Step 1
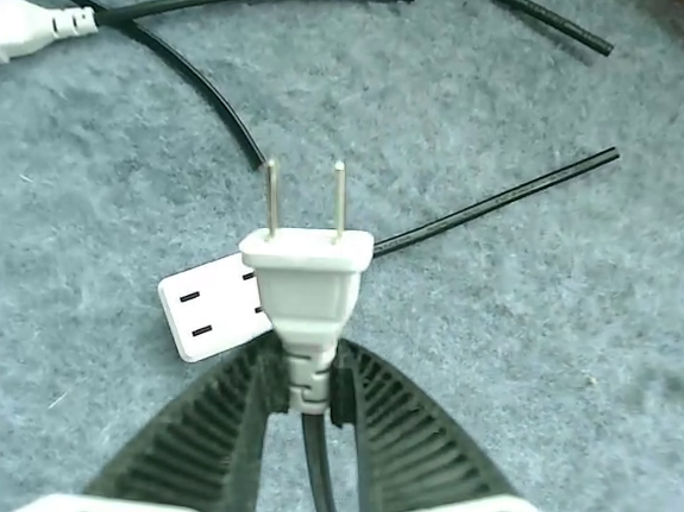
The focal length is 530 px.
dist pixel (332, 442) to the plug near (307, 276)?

Just about 4.6 inches.

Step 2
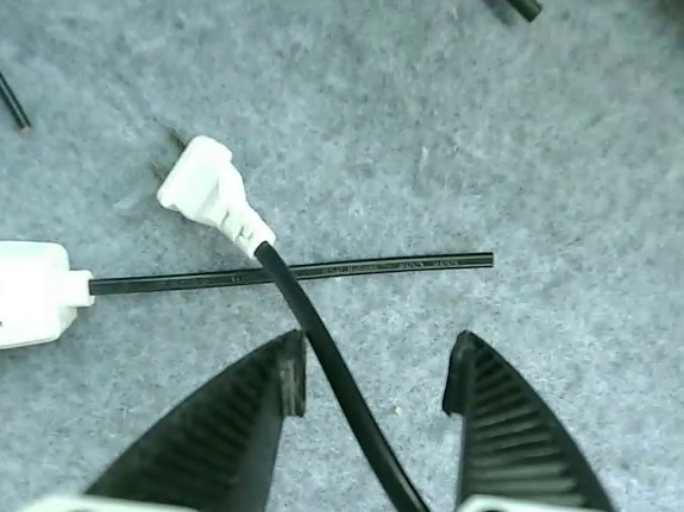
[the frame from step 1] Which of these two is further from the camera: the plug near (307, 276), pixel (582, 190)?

Farther: pixel (582, 190)

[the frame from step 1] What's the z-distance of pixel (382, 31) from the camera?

Roughly 8.8 inches from the viewpoint.

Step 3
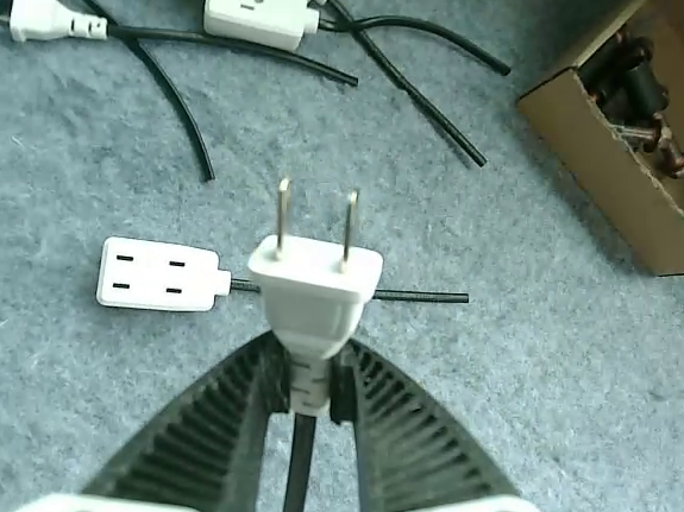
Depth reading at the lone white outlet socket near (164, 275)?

It's 9.2 inches away.

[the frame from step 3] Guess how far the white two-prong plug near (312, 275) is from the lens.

Somewhere near 3.8 inches.

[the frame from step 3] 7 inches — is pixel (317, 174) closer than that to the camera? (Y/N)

N

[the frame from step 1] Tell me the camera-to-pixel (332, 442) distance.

The depth is 7.7 inches.

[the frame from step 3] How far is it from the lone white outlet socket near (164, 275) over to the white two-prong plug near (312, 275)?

6.1 inches or so.

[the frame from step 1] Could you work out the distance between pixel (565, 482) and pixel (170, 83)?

Just about 8.4 inches.

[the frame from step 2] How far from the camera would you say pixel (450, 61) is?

Roughly 6.6 inches from the viewpoint.

